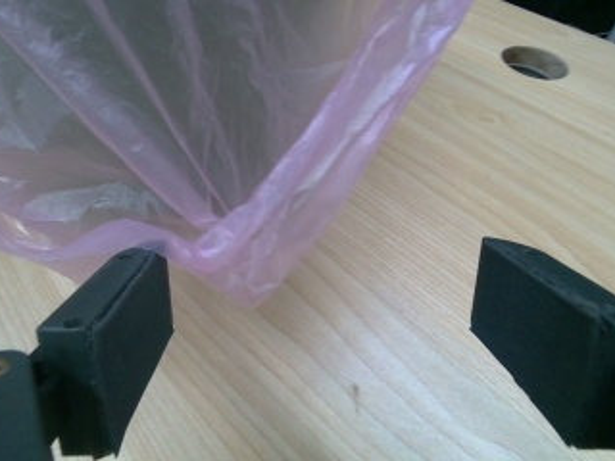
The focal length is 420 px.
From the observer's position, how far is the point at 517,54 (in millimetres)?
348

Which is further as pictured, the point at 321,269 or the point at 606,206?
the point at 606,206

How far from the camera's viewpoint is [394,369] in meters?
0.17

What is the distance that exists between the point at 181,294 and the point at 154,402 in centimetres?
4.5

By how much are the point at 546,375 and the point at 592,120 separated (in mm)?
275

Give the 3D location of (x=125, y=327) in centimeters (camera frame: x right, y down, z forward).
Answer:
(-3.2, 1.7, 7.1)

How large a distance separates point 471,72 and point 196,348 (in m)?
0.28

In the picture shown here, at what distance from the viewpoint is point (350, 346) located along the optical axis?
16.9cm

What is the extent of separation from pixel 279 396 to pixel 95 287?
0.325ft

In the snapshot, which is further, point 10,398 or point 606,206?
point 606,206

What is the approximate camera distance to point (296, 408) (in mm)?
152

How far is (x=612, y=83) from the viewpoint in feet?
1.05

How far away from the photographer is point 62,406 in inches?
2.40

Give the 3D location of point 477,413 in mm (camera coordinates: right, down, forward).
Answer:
(63, 68, 157)

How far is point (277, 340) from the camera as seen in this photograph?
0.550ft

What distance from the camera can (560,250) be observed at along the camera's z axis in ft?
0.69

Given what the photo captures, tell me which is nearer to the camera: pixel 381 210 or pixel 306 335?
pixel 306 335

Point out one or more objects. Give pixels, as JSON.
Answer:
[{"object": "bag", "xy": [243, 260]}]
